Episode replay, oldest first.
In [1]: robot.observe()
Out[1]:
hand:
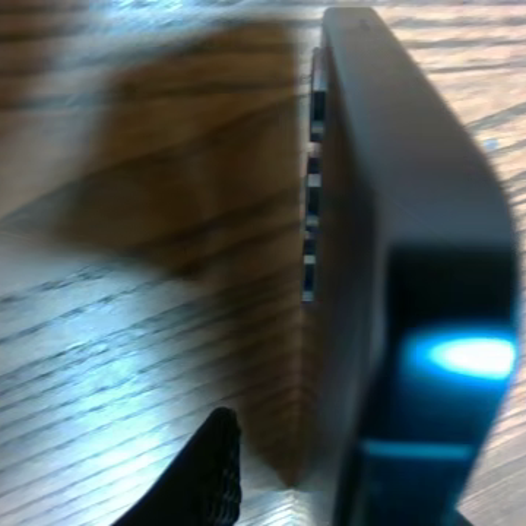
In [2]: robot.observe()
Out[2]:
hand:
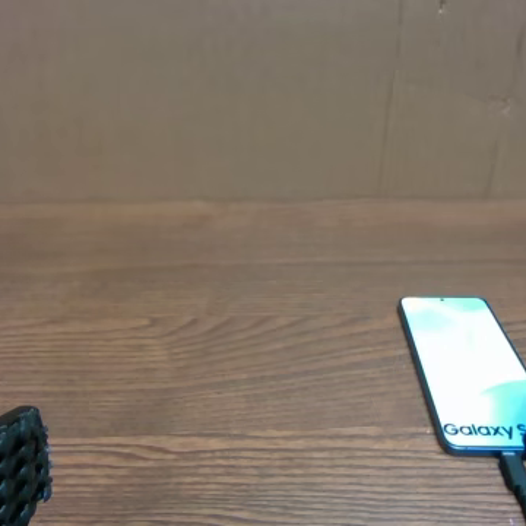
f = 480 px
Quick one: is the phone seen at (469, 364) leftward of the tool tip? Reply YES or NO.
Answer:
NO
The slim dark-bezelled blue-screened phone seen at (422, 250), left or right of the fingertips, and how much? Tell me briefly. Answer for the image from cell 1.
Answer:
Roughly 1.2 centimeters to the right.
